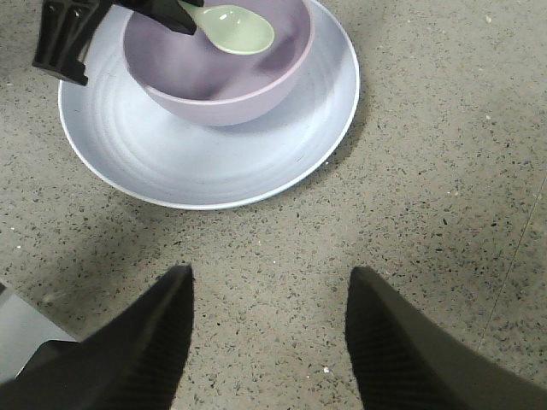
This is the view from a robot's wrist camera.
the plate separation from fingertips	205 mm
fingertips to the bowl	Left 46 mm, up 29 mm, forward 239 mm
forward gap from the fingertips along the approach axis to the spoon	236 mm
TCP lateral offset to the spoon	Left 24 mm
